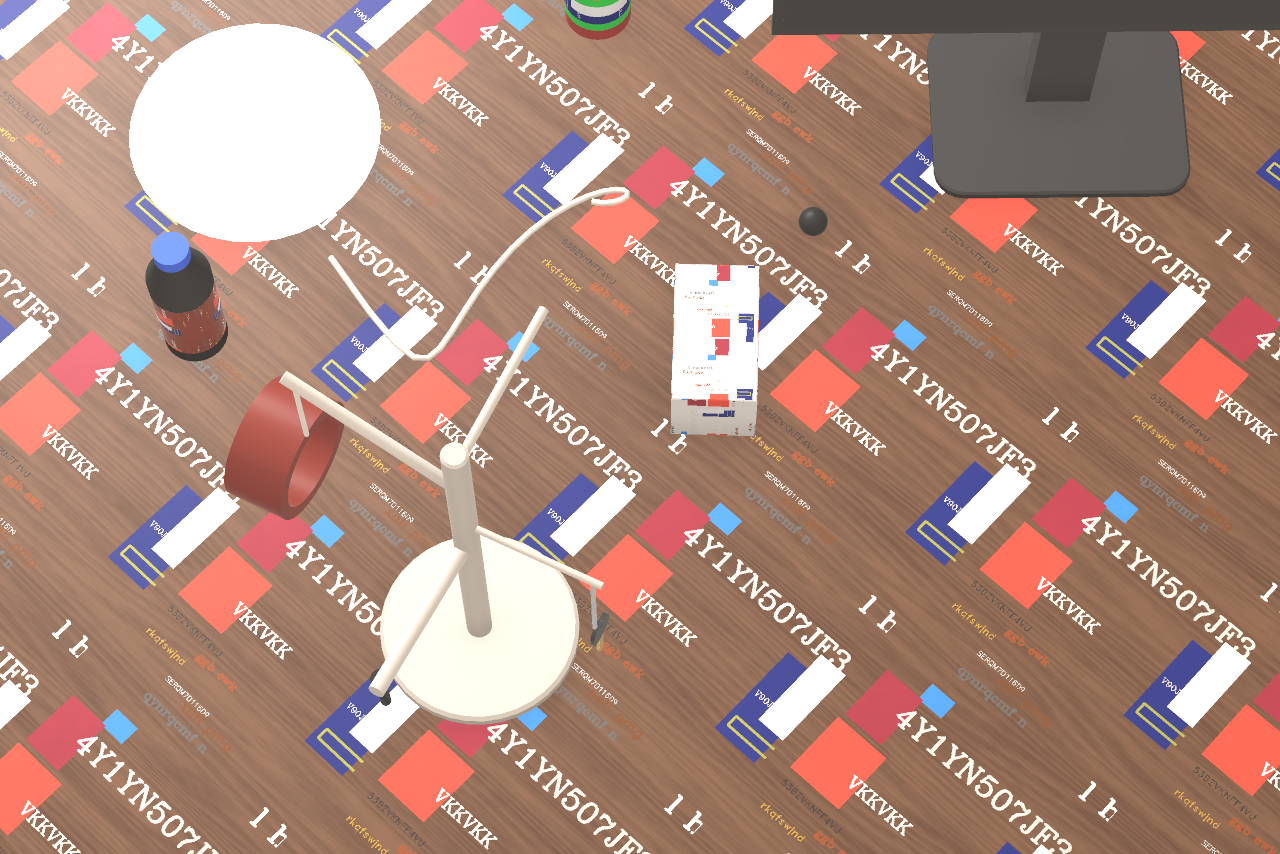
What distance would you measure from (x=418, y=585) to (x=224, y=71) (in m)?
0.519

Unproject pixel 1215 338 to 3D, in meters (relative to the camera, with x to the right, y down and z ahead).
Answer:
(0.483, -0.074, 2.496)

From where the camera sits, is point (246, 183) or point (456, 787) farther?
point (246, 183)

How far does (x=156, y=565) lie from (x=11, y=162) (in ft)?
1.325

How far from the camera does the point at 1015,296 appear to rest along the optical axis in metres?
2.513

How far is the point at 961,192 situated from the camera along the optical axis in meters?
2.544

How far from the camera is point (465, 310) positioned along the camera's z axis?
2.504m

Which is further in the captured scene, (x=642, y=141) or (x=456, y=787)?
(x=642, y=141)

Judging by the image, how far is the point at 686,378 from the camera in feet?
7.893

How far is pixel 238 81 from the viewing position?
102.31 inches

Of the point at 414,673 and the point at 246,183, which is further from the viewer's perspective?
the point at 246,183

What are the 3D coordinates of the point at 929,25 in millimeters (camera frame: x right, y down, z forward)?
(238, -330, 2448)

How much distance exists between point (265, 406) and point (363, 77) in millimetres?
492

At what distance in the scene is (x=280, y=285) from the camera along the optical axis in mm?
2520

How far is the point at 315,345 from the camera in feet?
8.190

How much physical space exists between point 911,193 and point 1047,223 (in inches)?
4.67

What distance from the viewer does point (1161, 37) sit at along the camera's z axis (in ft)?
8.554

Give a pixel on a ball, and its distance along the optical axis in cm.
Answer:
(813, 221), 251.7 cm
